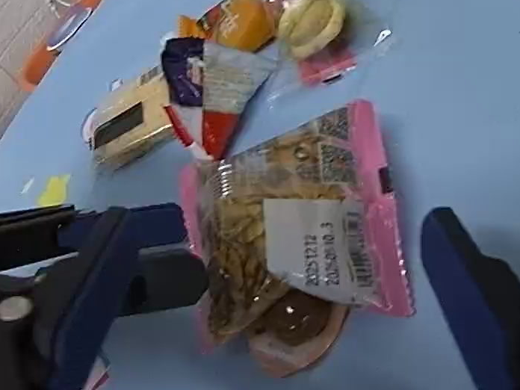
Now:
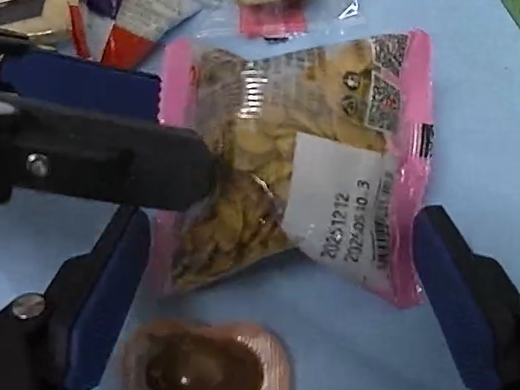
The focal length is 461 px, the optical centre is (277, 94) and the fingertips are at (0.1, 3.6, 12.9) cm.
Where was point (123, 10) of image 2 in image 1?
[207, 97]
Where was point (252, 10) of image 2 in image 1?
[307, 62]
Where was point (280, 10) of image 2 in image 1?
[328, 54]
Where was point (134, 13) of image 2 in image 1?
[216, 96]
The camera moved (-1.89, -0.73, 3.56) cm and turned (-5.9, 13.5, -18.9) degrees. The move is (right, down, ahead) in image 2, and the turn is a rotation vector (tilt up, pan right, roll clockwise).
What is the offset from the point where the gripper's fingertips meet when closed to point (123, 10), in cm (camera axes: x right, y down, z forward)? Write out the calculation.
In image 1: (207, 97)
Lens distortion: too large to triangulate
Estimated depth: about 16.7 cm
Right of the camera: about -5.9 cm
Down from the camera: about -3.2 cm
From the fingertips = (right, down, depth) - fingertips = (-5.9, -3.2, 16.7) - (0.1, 3.6, 12.9) = (-6.0, -6.8, 3.8) cm
If I closed now, would that point be between the fingertips? no
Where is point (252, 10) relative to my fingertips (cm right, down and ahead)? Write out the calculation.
In image 1: (307, 62)
Lens distortion: small
With the camera's turn undone = (307, 62) rotated by (5.9, -13.5, 18.9) degrees = (216, 8)
Parallax in x = 216 - 252 = -36 px
Pixels from centre = 216 - 277 = -61 px
Depth = (focal length * move right - pixels from centre * move ahead) / parallax = (461 * (-1.89) - (-61) * 3.56) / (-36) = (-871.29 - (-217.16)) / (-36) = -654.13 / (-36) = 18.2 cm
Right of the camera = (x - centre x) * depth / focal length = (252 - 277) * 18.2 / 461 = -1.0 cm
Down from the camera = (y - centre y) * depth / focal length = (10 - 94) * 18.2 / 461 = -3.3 cm
From the fingertips = (right, down, depth) - fingertips = (-1.0, -3.3, 18.2) - (0.1, 3.6, 12.9) = (-1.1, -6.9, 5.3) cm
If I closed now, would that point be between the fingertips? no
